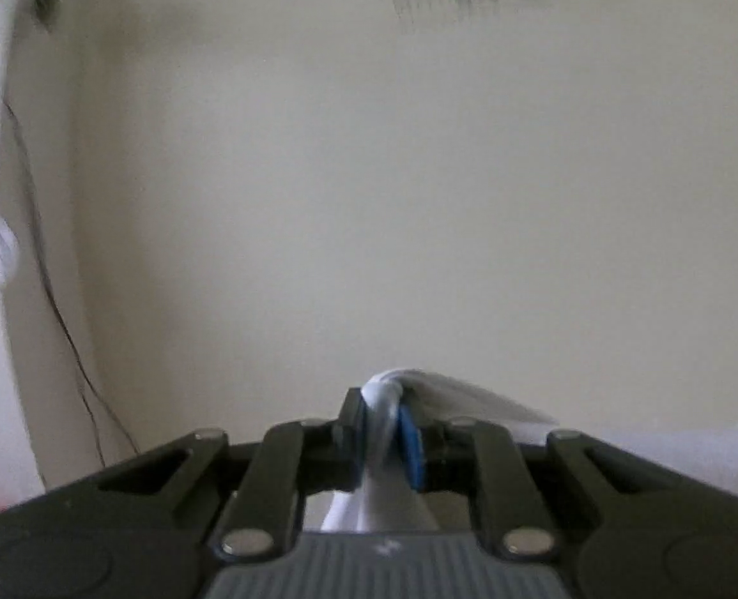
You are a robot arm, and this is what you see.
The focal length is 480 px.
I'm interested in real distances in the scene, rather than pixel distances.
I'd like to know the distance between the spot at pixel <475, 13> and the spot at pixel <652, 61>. 6.6 inches
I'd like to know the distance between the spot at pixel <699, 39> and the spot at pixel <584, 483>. 17.7 inches
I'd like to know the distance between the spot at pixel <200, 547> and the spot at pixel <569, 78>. 16.9 inches
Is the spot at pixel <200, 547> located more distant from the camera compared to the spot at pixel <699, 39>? No
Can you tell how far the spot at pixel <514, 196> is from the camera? 15.7 inches
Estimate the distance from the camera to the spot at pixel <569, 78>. 14.3 inches
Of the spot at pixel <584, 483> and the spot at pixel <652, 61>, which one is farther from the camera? The spot at pixel <652, 61>
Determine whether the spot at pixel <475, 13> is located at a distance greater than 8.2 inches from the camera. Yes
